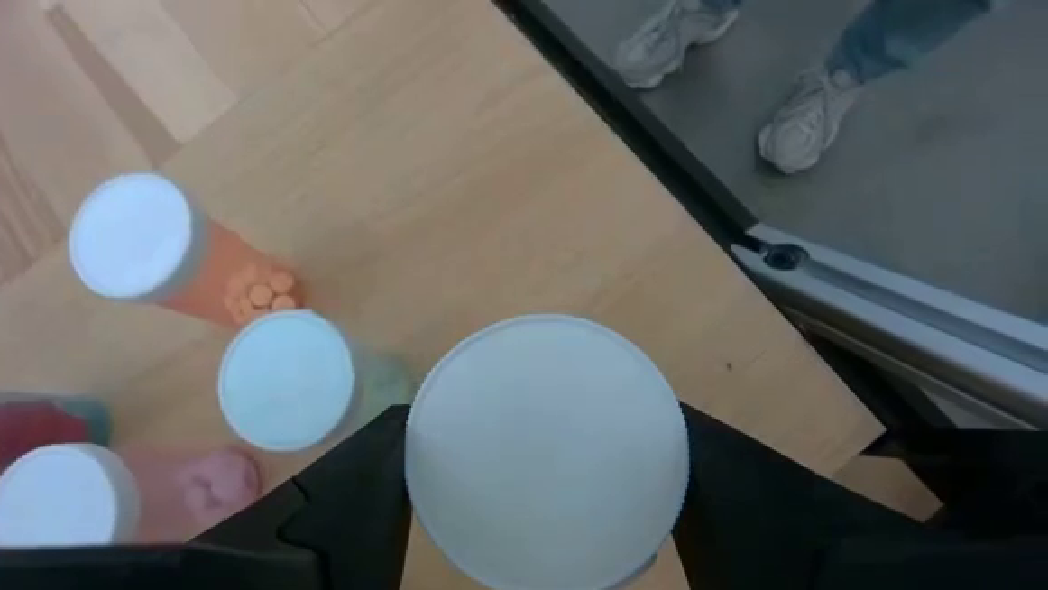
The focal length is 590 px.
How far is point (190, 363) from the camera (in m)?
0.17
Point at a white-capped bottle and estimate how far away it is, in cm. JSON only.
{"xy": [547, 457], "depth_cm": 8.7}
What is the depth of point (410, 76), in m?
0.18
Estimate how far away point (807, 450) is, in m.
0.15
